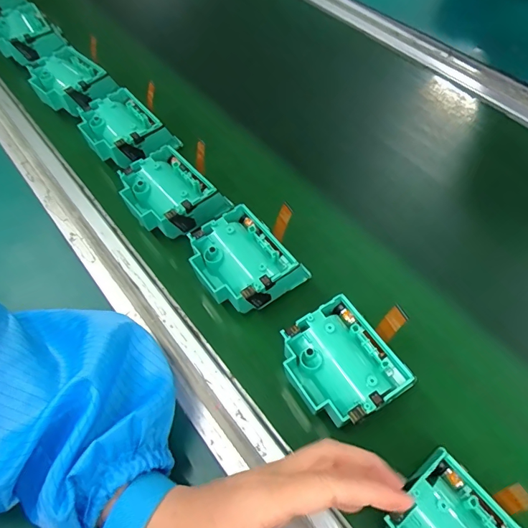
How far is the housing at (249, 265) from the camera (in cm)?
34.1
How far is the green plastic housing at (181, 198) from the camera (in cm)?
38.4
